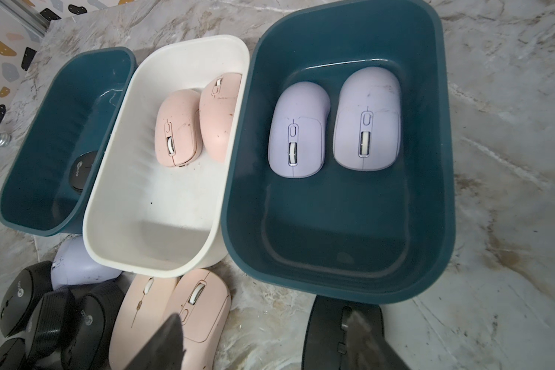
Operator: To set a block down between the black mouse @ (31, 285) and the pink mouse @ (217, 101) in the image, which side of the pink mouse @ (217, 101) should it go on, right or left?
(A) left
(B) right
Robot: (A) left
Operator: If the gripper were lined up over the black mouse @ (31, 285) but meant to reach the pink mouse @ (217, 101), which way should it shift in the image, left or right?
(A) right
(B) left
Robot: (A) right
